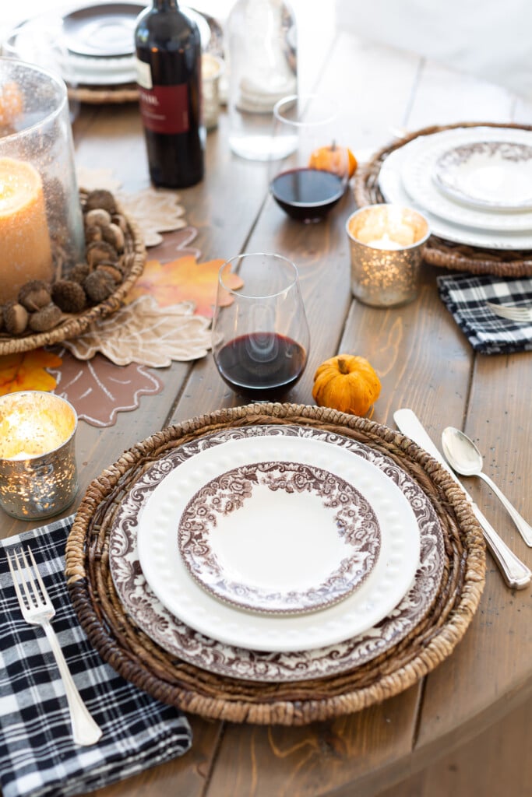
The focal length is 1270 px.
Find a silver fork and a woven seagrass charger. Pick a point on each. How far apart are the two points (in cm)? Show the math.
Silver fork: at (42, 618), depth ≈ 103.8 cm
Woven seagrass charger: at (255, 693), depth ≈ 96.9 cm
Offset across the image ≈ 18.0 cm
Depth offset = 103.8 - 96.9 = 6.9 cm
Total distance = sqrt(offset across the image^2 + depth offset^2) = sqrt(18.0^2 + 6.9^2) = 19.3 cm
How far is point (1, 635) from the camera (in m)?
1.041
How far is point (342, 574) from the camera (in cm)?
103.2
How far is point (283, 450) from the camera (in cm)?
114.3
